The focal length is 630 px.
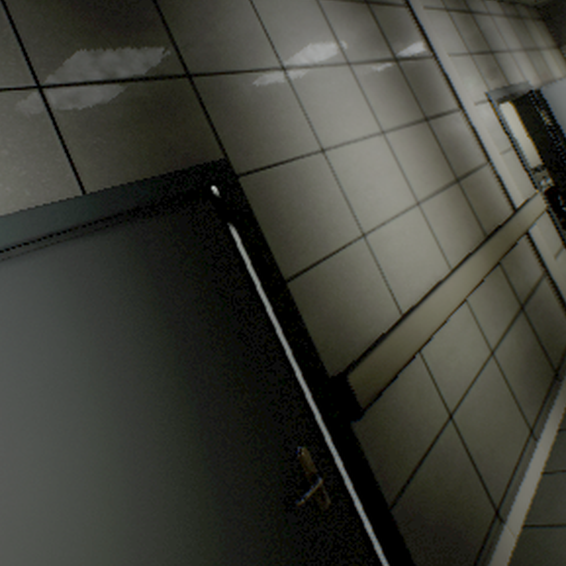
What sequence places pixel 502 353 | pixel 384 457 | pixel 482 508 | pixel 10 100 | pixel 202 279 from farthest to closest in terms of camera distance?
1. pixel 502 353
2. pixel 482 508
3. pixel 384 457
4. pixel 202 279
5. pixel 10 100

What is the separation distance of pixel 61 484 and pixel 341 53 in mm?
3128

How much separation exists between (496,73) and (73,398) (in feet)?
20.2

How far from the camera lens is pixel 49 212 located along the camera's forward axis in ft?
5.98

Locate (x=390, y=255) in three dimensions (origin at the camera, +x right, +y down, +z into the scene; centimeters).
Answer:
(55, -17, 350)

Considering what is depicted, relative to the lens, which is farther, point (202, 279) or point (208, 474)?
point (202, 279)

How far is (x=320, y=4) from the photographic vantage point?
3.89 meters

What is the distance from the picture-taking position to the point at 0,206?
5.63 feet

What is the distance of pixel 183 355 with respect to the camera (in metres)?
2.11

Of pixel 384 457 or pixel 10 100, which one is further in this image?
pixel 384 457

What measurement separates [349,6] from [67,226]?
10.4 feet

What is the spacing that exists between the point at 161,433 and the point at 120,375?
0.22m

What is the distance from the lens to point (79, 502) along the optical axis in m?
1.68

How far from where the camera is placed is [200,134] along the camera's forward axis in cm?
254

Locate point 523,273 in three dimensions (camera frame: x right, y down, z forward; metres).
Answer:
(1.74, -0.12, 5.04)

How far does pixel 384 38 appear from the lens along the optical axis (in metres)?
4.56

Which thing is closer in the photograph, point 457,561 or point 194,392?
point 194,392

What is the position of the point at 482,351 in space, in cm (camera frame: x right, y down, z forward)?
(112, 36, 399)

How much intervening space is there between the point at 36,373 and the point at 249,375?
861mm

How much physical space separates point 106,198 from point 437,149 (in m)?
3.14

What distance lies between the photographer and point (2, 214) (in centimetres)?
172

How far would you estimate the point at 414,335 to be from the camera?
3296mm

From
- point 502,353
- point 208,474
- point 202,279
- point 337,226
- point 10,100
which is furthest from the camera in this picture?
point 502,353
